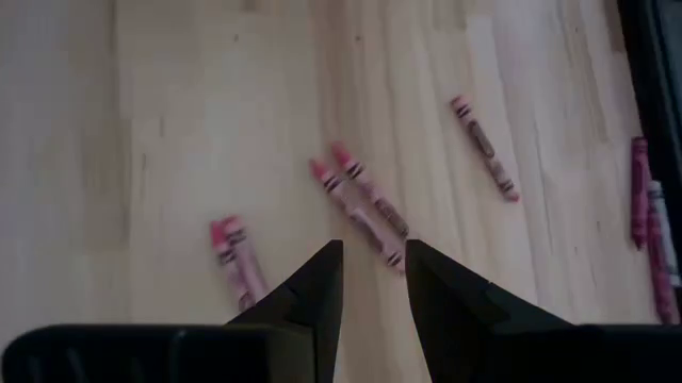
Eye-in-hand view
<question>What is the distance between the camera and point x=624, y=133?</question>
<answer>28.2cm.</answer>
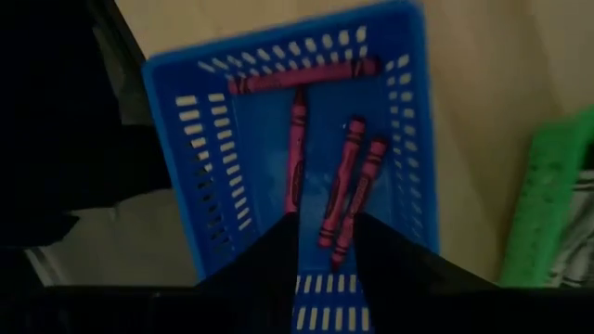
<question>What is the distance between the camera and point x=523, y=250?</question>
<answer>14.7cm.</answer>
